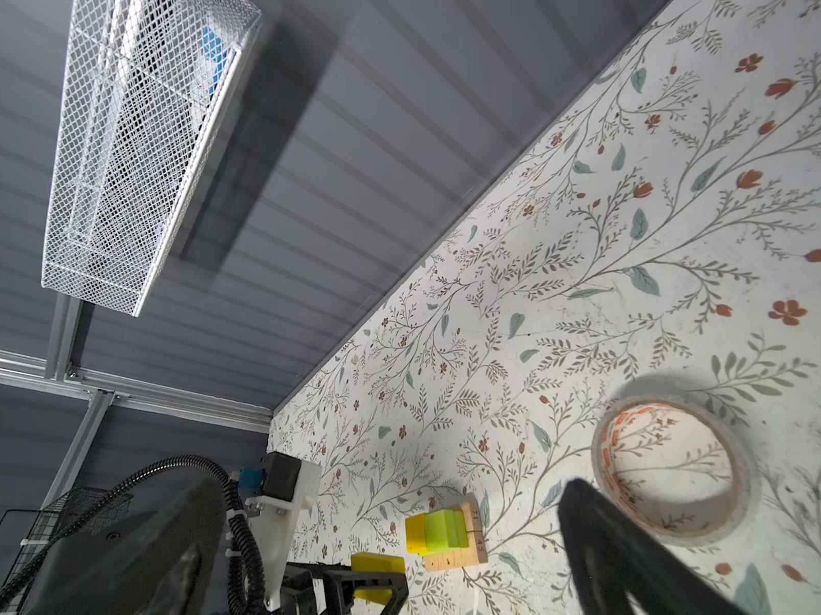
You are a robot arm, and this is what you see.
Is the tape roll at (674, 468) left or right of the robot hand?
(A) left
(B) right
B
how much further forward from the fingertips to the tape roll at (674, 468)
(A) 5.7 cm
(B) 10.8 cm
B
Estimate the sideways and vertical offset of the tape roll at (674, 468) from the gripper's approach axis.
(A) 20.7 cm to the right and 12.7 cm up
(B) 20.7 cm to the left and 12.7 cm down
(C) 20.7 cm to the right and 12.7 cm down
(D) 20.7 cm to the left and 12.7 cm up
C
